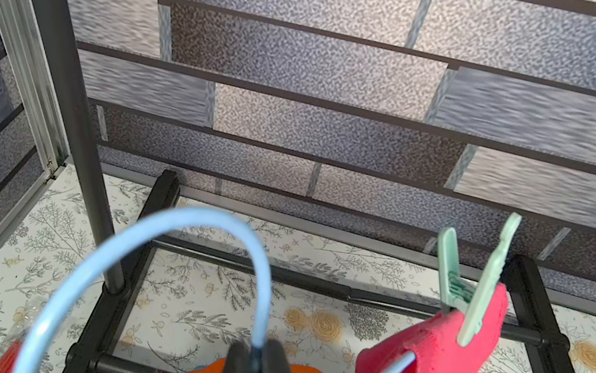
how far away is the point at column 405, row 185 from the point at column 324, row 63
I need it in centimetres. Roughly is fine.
About 22cm

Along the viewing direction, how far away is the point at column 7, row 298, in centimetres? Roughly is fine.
About 49cm

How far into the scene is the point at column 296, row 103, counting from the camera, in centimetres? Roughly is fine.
About 54cm

